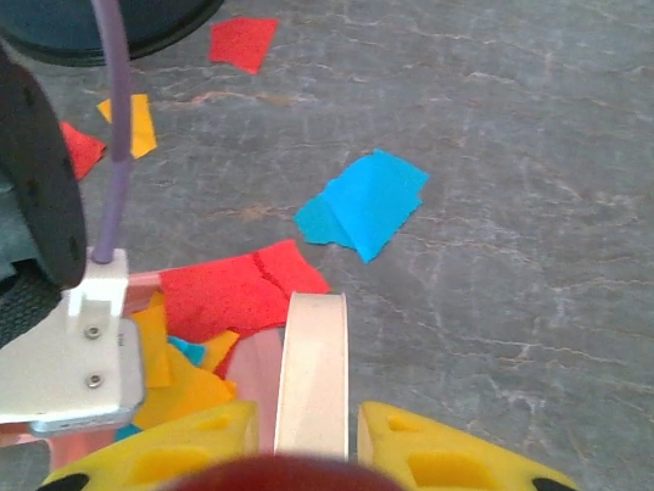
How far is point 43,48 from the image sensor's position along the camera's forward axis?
38.0 centimetres

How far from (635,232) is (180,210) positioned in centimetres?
30.9

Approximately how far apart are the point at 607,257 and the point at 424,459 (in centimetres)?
29.4

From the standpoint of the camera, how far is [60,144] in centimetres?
11.4

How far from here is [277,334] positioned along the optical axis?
29.2cm

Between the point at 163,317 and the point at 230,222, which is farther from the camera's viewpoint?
the point at 230,222

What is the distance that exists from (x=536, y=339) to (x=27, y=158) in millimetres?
283

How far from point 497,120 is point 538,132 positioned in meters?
0.031

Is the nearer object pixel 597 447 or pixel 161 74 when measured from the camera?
pixel 597 447

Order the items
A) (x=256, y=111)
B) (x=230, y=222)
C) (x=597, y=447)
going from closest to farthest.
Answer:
1. (x=597, y=447)
2. (x=230, y=222)
3. (x=256, y=111)

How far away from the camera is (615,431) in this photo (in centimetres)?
27.1

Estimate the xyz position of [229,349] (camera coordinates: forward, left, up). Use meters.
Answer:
(0.289, 0.060, -0.063)

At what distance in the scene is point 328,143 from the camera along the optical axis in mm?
354

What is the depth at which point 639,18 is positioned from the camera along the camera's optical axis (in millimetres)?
401

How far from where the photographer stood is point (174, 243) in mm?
323

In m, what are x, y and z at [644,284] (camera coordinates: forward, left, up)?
(0.306, -0.201, -0.025)

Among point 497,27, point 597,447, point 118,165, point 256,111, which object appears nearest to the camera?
point 118,165

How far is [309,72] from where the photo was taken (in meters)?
0.383

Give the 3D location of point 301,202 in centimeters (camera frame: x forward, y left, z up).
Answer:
(33.4, 1.8, 3.0)

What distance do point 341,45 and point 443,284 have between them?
219 mm

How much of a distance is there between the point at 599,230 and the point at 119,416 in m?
0.307

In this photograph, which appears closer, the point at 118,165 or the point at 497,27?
the point at 118,165

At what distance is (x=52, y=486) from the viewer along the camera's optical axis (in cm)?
6.1
